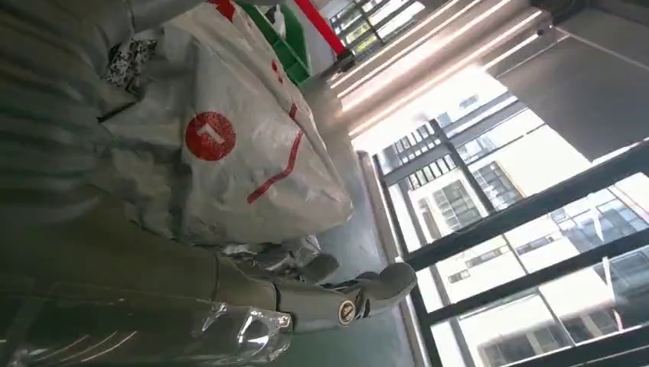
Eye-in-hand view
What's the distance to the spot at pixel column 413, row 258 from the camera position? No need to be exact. 2.8 meters
